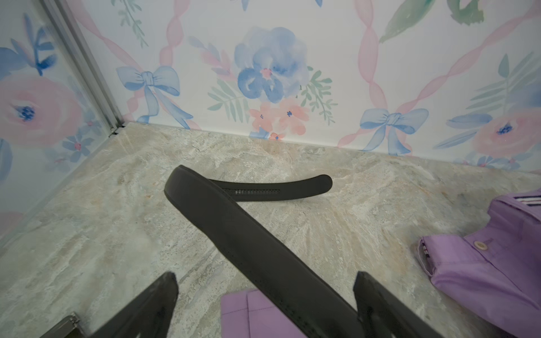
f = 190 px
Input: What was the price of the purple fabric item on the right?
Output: The photo cannot show this.
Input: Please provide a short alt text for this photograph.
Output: Black strap-like objects and purple fabric before floral panels
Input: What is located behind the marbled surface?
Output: A pale panel decorated with painted flowers, ribbons and bows stands behind the marbled surface.
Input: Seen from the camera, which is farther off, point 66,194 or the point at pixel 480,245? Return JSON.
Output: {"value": "point 66,194"}
